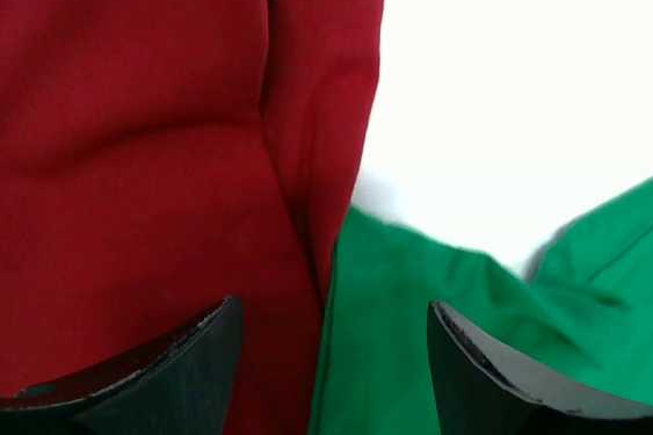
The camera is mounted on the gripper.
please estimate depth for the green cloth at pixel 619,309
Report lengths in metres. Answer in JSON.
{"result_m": 0.178}

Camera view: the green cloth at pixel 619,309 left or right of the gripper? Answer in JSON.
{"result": "right"}

